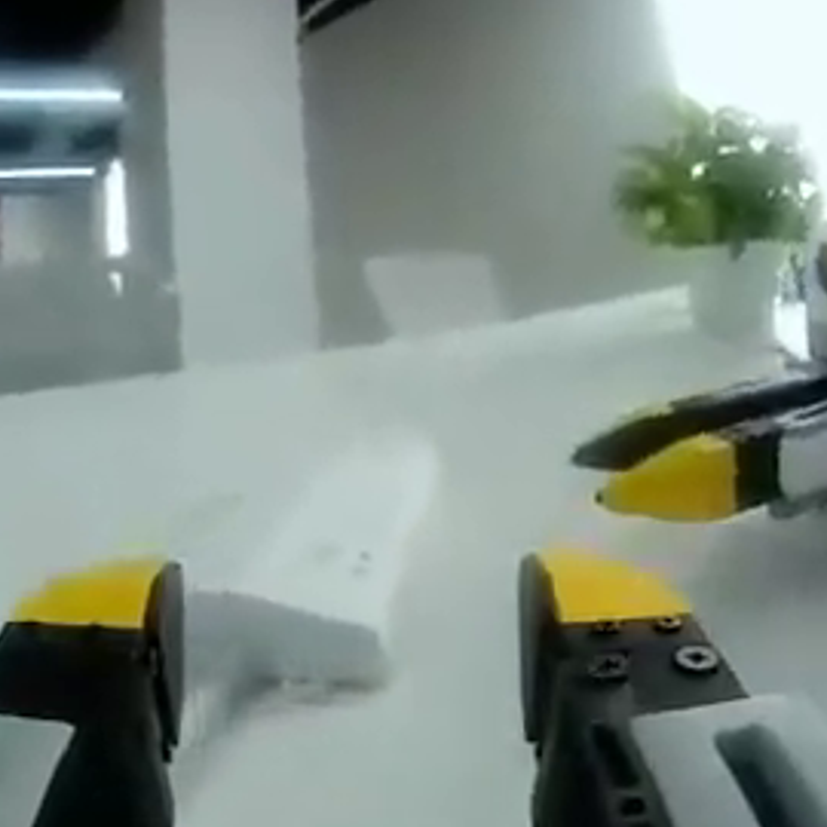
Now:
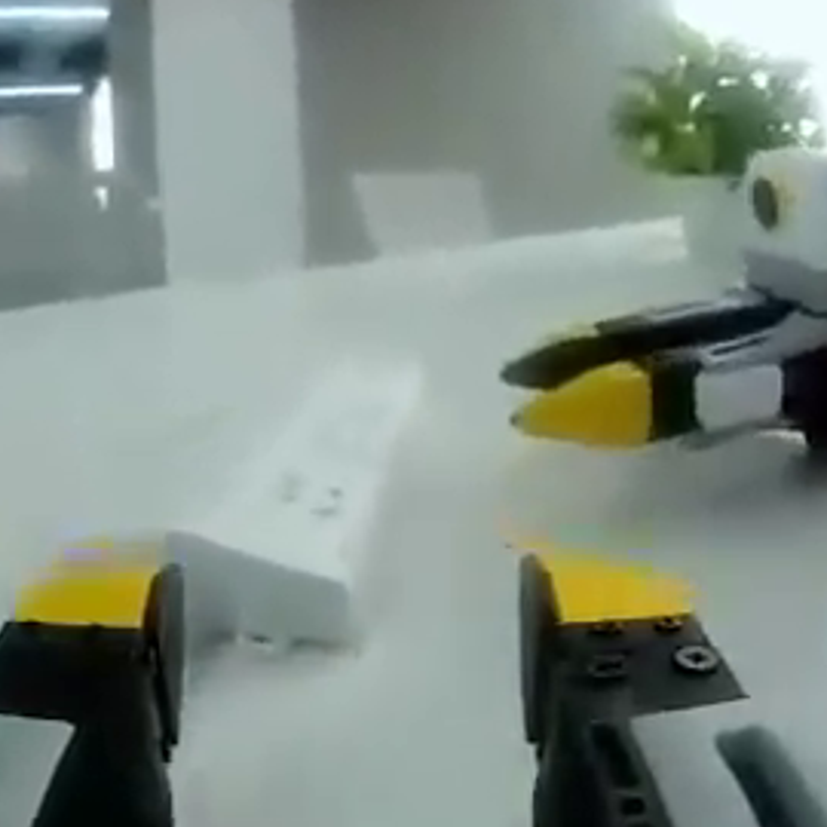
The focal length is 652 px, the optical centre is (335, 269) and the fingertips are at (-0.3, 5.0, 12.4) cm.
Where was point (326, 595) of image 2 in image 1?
[358, 640]
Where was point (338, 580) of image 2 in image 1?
[369, 626]
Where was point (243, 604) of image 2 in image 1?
[284, 652]
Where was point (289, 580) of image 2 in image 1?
[325, 628]
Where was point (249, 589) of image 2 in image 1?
[289, 638]
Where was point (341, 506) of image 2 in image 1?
[371, 567]
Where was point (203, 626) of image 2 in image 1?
[243, 673]
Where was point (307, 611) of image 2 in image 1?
[343, 655]
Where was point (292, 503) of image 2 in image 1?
[326, 564]
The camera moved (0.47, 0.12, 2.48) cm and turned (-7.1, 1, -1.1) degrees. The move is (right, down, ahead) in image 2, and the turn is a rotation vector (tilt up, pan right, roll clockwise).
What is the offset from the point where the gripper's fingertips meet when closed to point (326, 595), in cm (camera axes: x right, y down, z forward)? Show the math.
Match in image 1: (358, 640)
Lens distortion: too large to triangulate
Estimated depth ≈ 16.1 cm
Right of the camera ≈ -0.2 cm
Down from the camera ≈ 8.9 cm
Offset = (right, down, depth) - fingertips = (-0.2, 8.9, 16.1) - (-0.3, 5.0, 12.4) = (0.1, 3.9, 3.7) cm
Between the fingers? no
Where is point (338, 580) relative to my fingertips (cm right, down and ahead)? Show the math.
Match in image 1: (369, 626)
Lens distortion: too large to triangulate
Estimated depth ≈ 16.1 cm
Right of the camera ≈ 0.1 cm
Down from the camera ≈ 8.4 cm
Offset = (right, down, depth) - fingertips = (0.1, 8.4, 16.1) - (-0.3, 5.0, 12.4) = (0.4, 3.4, 3.7) cm
Between the fingers? no
